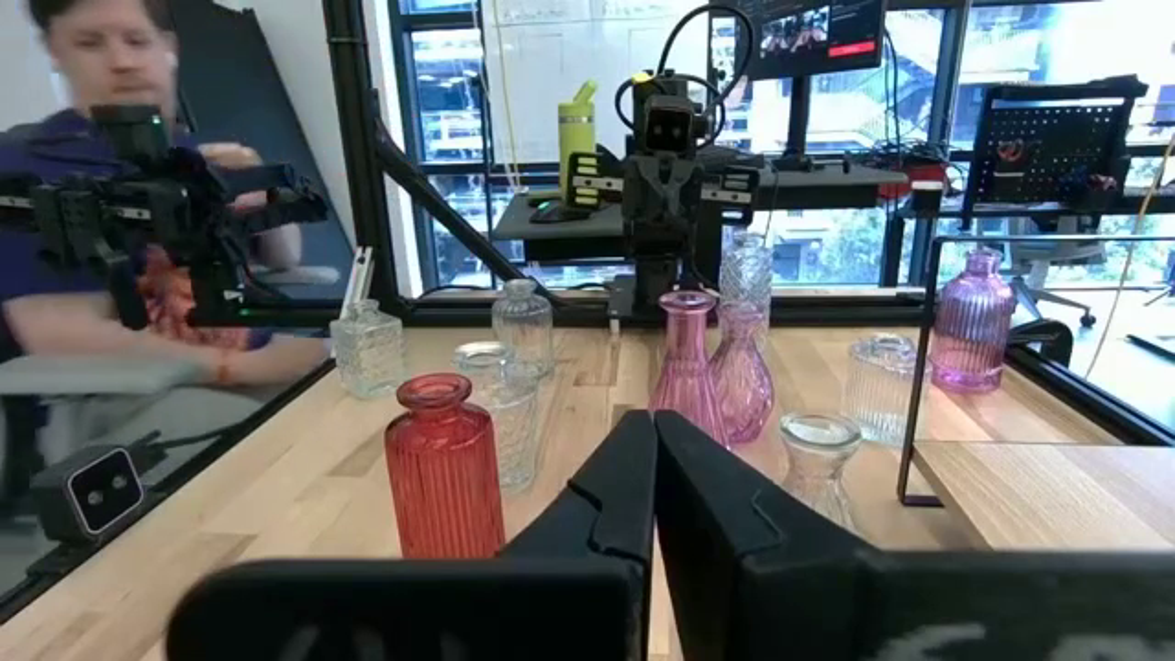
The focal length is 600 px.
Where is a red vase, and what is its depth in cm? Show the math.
Pixel: (437, 439)
Opposite edges: (390, 474), (494, 462)
Span in pixels = √((494 − 390)² + (474 − 462)²) = 105 px
Actual span ≈ 4.8 cm
Distance = focal length × actual span / span in pixels = 600 × 4.8 / 105 = 27.4 cm
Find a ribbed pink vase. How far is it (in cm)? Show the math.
Pixel: (977, 302)
Opposite edges: (962, 391), (984, 249)
Span in pixels = √((984 − 962)² + (391 − 249)²) = 144 px
Actual span ≈ 13.5 cm
Distance = focal length × actual span / span in pixels = 600 × 13.5 / 144 = 56.2 cm
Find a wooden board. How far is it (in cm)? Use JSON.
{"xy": [290, 498], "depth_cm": 42.8}
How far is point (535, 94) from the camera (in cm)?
306.2
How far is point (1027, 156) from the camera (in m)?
2.21
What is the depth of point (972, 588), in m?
0.04
